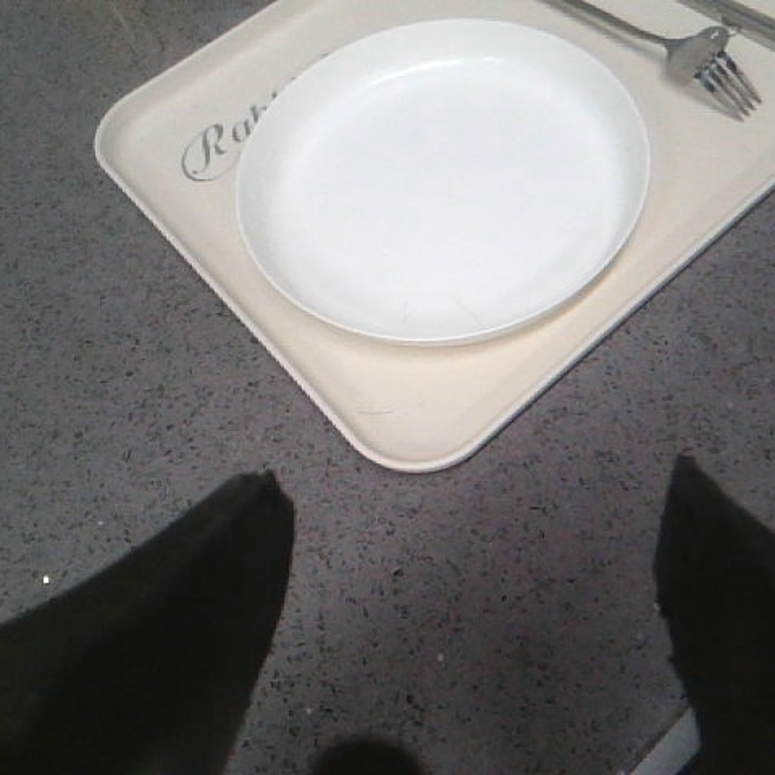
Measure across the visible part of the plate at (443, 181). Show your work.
Actual size ≈ 18.3 cm
Edges: (238, 181), (648, 181)
Size in the image = 648 − 238 = 410 px
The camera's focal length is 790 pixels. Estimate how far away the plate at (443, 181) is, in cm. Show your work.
Depth = focal length × actual size ÷ size in the image = 790 × 18.3 ÷ 410 = 35.3 cm
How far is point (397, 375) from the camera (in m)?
0.324
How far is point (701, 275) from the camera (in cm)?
33.4
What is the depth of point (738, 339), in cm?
31.8
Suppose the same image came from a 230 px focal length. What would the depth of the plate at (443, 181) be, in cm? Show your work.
Depth = focal length × actual size ÷ size in the image = 230 × 18.3 ÷ 410 = 10.3 cm
